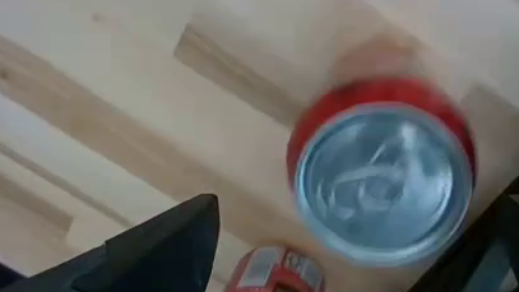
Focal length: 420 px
Q1. How far are the pincers' tips from the red aluminium soda can at x=384, y=176? Roughly is fine.
A1. Close to 2 centimeters.

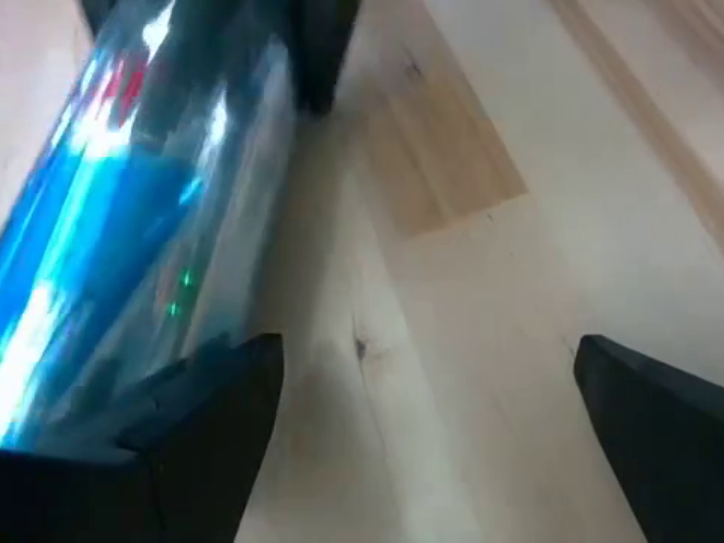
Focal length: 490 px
Q2. How far are the pincers' tips from the can at x=82, y=227? Roughly is fine.
A2. Close to 7 centimeters.

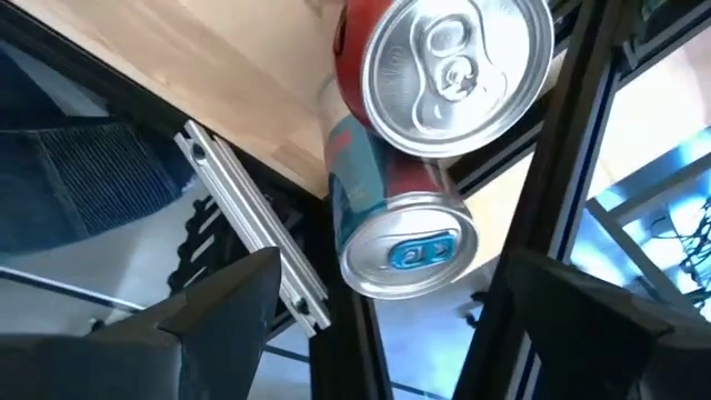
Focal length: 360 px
Q3. How far are the pincers' tips from the red can at x=451, y=72? Roughly is fine.
A3. Close to 6 centimeters.

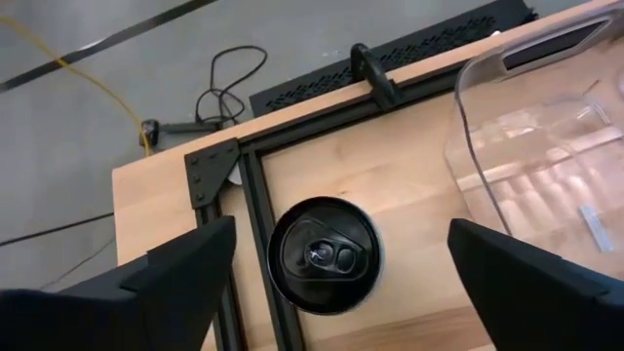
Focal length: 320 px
Q4. How far are the pincers' tips from the black frame rail at x=249, y=196? Roughly is fine.
A4. Close to 22 centimeters.

